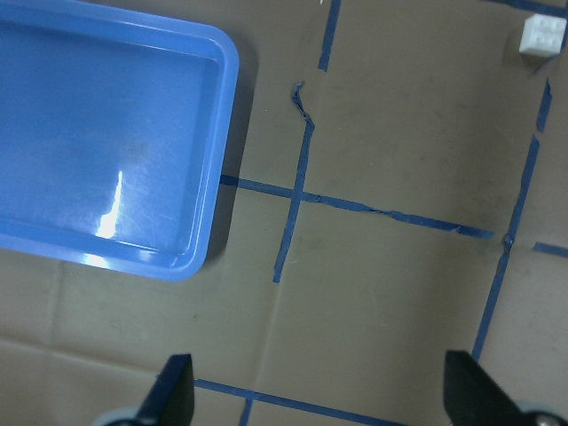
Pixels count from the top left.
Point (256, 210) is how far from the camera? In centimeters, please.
45.8 centimeters
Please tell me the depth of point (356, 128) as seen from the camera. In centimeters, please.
44.4 centimeters
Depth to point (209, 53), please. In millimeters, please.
435 millimeters
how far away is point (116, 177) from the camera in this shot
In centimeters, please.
46.1 centimeters
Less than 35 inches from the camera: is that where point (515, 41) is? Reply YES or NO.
YES
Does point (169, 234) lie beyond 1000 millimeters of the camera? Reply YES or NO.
NO
